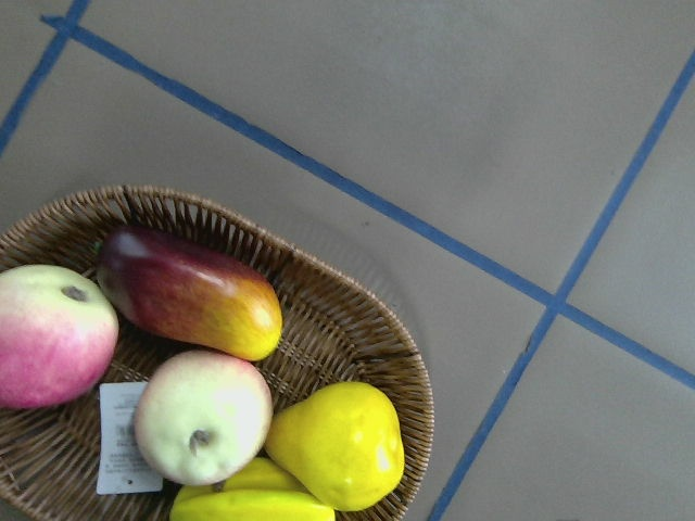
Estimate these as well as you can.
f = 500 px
What is the distance between the camera and the point at 408,407 in inches? Roughly 13.5 inches.
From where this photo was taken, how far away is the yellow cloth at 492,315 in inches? The camera can't see the yellow cloth from here.
Find the banana-coloured yellow pear and give the pixel. 338,444
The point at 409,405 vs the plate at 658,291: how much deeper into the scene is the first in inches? This image doesn't seem to have a plate in it.
How far would I have to move to get from the point at 350,481 to the point at 151,307 in a straight line in inches? I get 6.1 inches.
